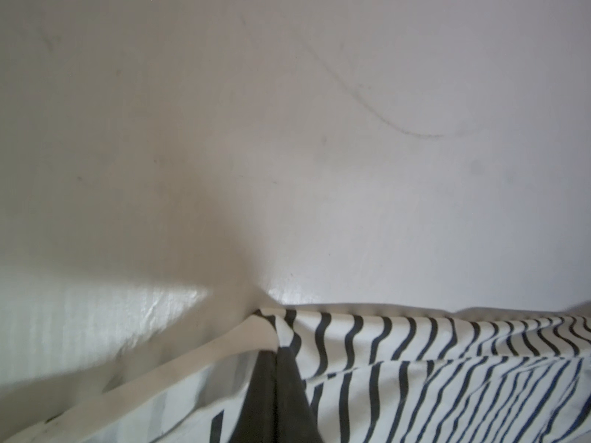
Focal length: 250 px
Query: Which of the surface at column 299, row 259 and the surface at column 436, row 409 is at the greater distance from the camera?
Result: The surface at column 436, row 409
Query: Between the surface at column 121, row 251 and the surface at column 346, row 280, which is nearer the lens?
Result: The surface at column 121, row 251
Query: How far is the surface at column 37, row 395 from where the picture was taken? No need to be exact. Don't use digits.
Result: Nine centimetres
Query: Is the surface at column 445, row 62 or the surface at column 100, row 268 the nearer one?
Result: The surface at column 100, row 268
